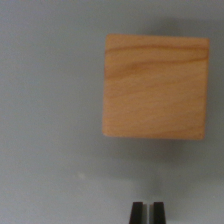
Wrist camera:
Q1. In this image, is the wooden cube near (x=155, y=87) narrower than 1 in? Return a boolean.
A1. false

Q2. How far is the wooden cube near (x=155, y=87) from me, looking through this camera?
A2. about 121 mm

